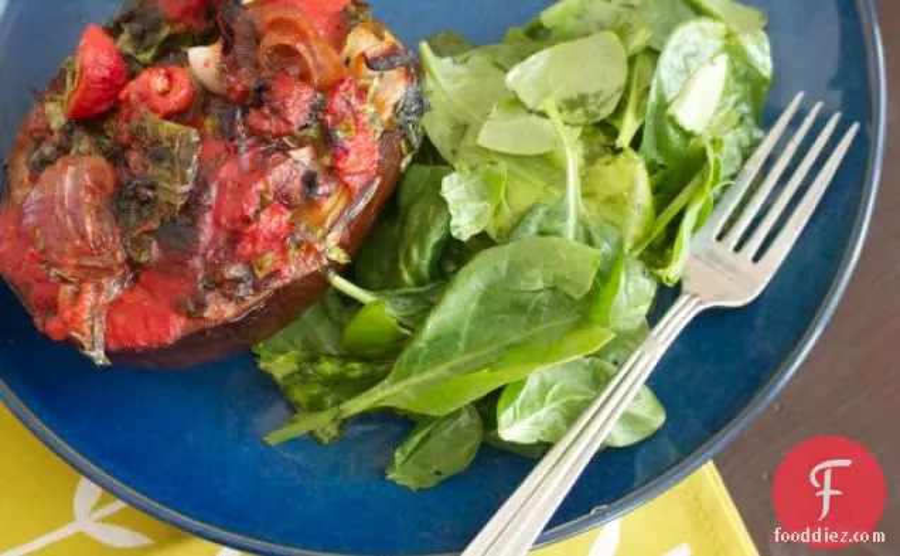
Question: real length of the spinach leaf at pixel x=486, y=323 (centimeters)? Tell me briefly.
Answer: Estimated 10.7 centimetres.

Question: what's the real distance the fork tine at pixel x=807, y=205 to the spinach leaf at pixel x=486, y=323
In centimeters, please. Tell me briefly.
Answer: Estimated: 10.7 centimetres.

Question: How broad is the spinach leaf at pixel x=486, y=323 (centimeters)? Tell me briefly.
Answer: It's about 3.3 centimetres across.

Question: Before I do anything, I need to know how wide the fork tine at pixel x=807, y=205 is. In centimeters, please. Tell me briefly.
Answer: My estimate is 0.5 centimetres.

